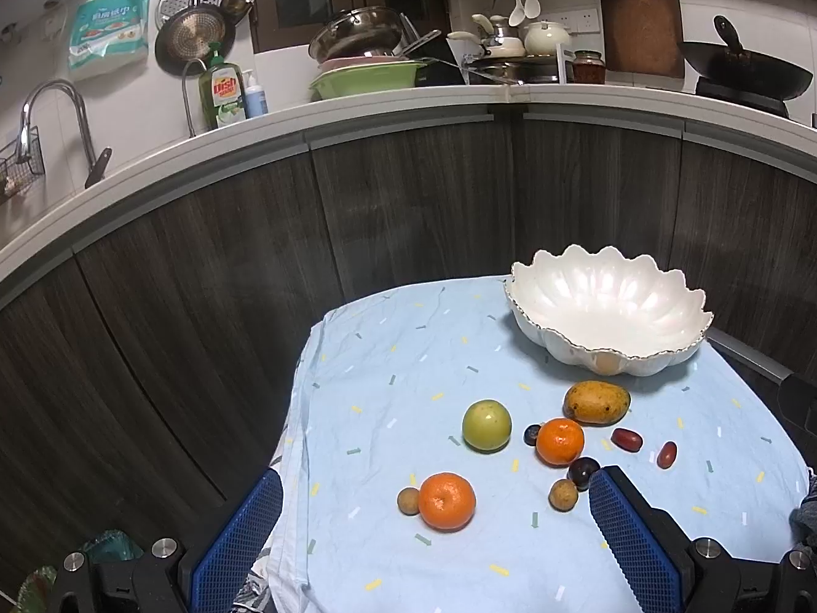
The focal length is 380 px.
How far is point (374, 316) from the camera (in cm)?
57.7
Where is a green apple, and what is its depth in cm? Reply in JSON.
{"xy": [486, 427], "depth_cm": 34.4}
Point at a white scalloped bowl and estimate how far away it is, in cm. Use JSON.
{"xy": [609, 313], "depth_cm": 51.8}
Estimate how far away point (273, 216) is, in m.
0.517
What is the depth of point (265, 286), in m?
0.563
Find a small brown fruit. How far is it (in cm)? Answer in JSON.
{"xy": [407, 500], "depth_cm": 30.8}
